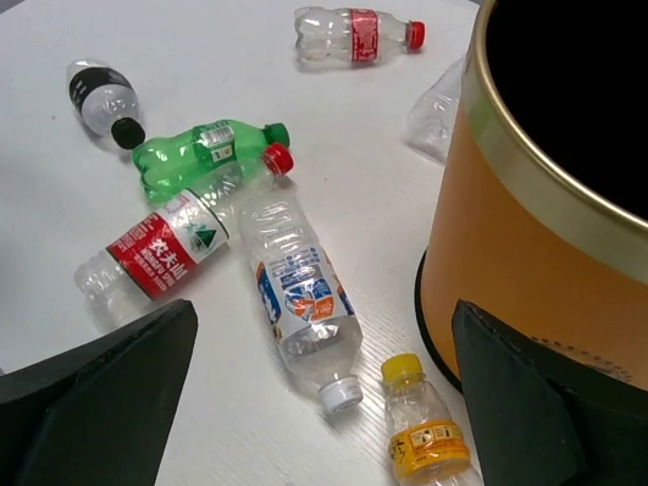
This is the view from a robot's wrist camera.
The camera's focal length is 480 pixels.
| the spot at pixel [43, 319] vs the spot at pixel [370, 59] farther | spot at pixel [370, 59] |
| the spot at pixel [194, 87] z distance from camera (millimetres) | 605 |
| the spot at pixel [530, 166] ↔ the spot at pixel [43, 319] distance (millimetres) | 453 |
